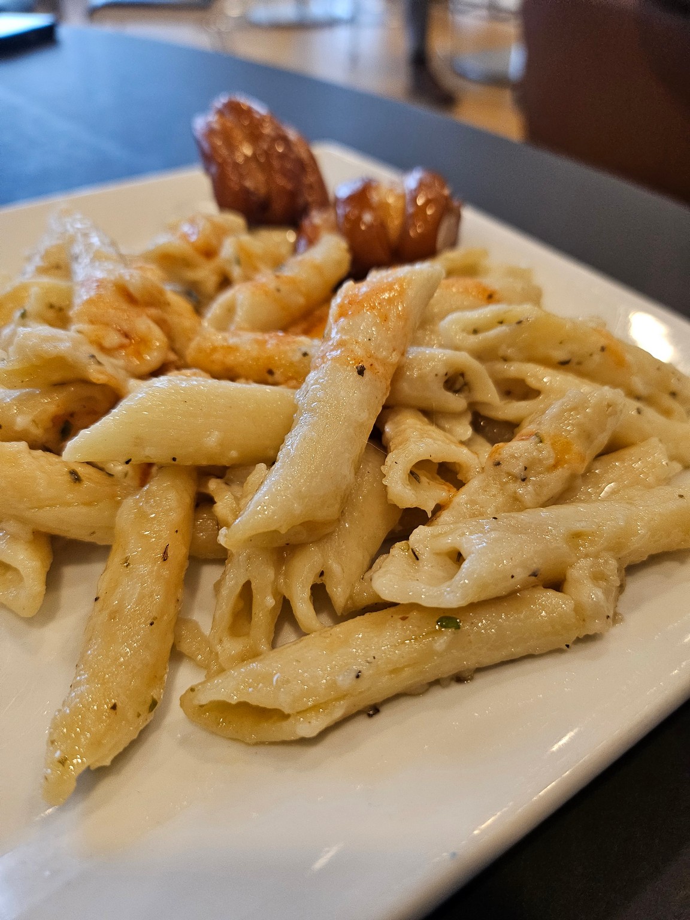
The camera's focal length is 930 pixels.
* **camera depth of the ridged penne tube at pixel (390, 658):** 0.122 m
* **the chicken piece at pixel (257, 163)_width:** 0.025 m
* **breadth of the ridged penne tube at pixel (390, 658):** 0.011 m
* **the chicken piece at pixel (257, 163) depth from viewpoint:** 0.223 m
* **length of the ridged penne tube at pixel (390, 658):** 0.059 m
